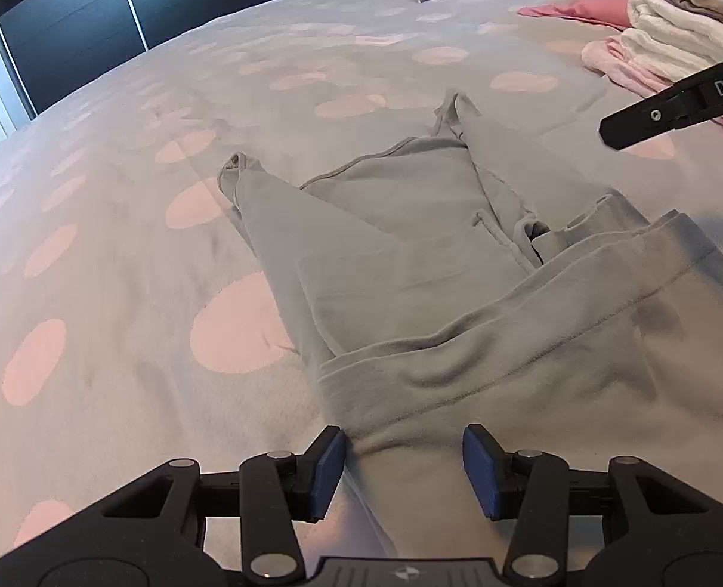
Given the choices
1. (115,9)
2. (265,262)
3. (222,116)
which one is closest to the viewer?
(265,262)

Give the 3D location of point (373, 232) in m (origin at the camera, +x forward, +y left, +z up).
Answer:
(0.231, -0.006, 0.032)

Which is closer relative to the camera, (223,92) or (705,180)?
(705,180)

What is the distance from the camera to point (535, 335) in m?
0.158

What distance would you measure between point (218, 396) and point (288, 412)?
40 mm

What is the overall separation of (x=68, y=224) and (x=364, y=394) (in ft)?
1.319

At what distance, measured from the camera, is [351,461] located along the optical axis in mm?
149

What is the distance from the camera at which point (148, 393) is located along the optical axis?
8.60 inches

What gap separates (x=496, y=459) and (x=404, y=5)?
0.989 m

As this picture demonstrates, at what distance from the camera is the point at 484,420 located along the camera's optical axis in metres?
0.148

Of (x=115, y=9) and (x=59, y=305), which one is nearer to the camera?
(x=59, y=305)

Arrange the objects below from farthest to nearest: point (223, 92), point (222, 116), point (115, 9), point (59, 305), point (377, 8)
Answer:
1. point (115, 9)
2. point (377, 8)
3. point (223, 92)
4. point (222, 116)
5. point (59, 305)

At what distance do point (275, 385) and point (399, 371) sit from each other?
0.247 ft

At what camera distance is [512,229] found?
0.216m

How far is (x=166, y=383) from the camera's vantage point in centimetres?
22.1

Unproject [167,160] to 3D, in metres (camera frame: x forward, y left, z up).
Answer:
(0.430, 0.209, 0.143)

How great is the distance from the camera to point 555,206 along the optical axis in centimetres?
23.0

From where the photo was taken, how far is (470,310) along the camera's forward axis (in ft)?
0.576

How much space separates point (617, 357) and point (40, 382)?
1.097 ft

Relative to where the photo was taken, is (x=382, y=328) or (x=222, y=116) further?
(x=222, y=116)

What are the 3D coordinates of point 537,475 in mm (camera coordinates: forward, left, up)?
(84, -37, -39)

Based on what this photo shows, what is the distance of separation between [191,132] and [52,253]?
0.213 m

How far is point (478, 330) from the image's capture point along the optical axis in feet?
0.538
